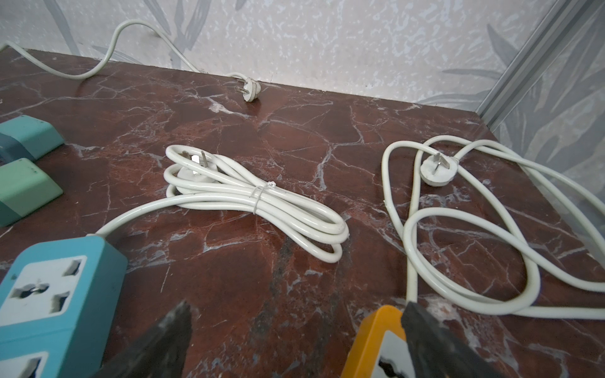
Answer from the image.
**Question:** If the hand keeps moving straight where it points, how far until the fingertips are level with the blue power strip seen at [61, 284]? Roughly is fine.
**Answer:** 3 cm.

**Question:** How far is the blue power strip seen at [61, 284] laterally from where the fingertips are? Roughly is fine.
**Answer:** 14 cm to the left.

